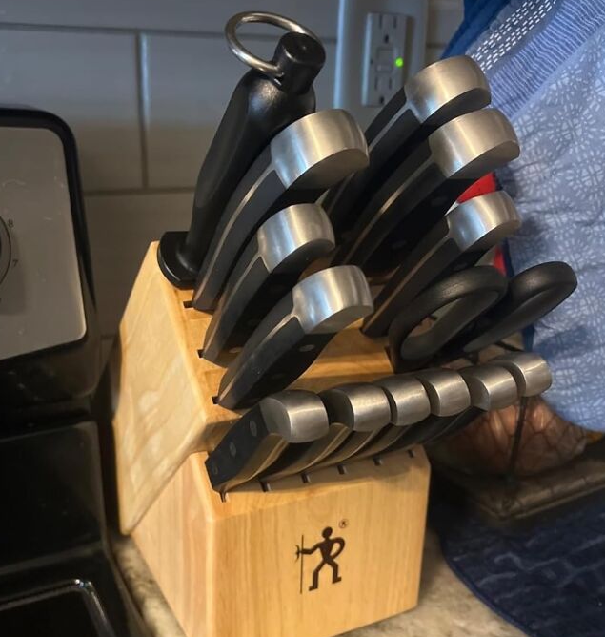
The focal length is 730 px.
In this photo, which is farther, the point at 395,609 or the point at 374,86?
the point at 374,86

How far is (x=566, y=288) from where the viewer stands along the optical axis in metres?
0.38

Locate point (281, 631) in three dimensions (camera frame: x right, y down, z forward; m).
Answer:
(-0.01, 0.19, 0.45)

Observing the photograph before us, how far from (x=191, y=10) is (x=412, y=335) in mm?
341

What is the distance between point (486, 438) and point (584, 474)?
0.11 m

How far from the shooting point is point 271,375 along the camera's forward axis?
1.17ft

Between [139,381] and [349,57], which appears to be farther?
[349,57]

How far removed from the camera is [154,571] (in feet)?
1.66

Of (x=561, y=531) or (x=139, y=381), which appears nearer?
(x=139, y=381)

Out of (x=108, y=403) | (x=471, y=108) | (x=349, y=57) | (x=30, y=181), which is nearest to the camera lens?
(x=471, y=108)

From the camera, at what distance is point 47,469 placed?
48cm

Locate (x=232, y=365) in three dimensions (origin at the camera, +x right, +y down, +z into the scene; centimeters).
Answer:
(-4, 2, 38)

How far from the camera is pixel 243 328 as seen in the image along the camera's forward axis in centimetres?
37

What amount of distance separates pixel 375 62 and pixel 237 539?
1.57 ft

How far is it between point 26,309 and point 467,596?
352mm

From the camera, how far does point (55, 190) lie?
46cm

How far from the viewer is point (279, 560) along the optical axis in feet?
1.41

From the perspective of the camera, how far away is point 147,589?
51 cm

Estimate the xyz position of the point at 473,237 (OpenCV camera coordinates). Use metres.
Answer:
(0.08, -0.04, 0.36)

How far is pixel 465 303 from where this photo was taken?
14.9 inches

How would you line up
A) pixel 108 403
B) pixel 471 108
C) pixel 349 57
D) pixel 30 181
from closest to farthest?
pixel 471 108, pixel 30 181, pixel 108 403, pixel 349 57

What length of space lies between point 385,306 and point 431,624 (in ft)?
0.72

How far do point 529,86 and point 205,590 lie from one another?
385 millimetres
